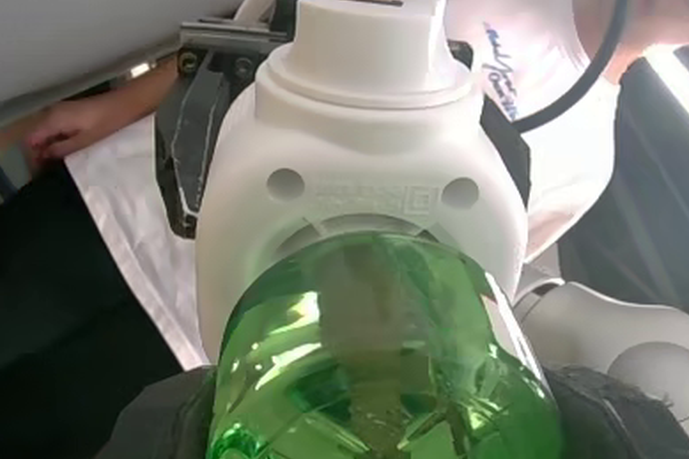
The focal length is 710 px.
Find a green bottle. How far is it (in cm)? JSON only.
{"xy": [383, 438], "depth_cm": 7.9}
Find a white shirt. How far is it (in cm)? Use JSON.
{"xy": [518, 52], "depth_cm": 87.2}
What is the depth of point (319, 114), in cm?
10.0
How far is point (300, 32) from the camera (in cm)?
10.4
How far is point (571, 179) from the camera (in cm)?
88.6
